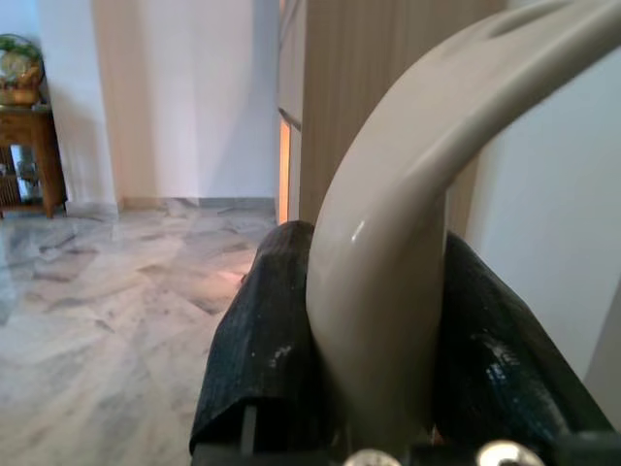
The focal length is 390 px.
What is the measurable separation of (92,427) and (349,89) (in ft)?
3.332

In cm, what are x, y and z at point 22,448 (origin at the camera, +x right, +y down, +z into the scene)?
(-66.1, 49.8, 89.1)

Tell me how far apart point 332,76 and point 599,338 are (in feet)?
2.290

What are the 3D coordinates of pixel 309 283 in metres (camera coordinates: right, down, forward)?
(-0.001, 0.009, 0.062)

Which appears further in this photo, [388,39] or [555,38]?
[388,39]

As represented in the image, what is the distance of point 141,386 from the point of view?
3.598 ft

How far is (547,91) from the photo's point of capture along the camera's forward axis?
6.3cm

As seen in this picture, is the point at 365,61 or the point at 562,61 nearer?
the point at 562,61

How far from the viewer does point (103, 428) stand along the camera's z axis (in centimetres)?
95.1

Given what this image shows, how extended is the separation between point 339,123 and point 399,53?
0.655ft

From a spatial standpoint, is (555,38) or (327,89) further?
(327,89)

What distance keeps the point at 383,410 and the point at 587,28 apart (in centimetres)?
6.5

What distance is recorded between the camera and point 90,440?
35.97 inches

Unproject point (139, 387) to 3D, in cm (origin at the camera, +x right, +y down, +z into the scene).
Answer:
(-48.8, 44.7, 109.2)

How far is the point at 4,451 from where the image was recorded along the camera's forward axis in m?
0.880

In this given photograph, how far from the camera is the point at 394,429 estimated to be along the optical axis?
2.50 inches

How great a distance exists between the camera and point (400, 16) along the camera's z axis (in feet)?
2.745

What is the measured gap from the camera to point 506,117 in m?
0.065

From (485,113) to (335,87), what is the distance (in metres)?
0.849

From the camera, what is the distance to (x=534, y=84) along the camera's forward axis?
0.062 m

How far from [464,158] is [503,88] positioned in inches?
0.49
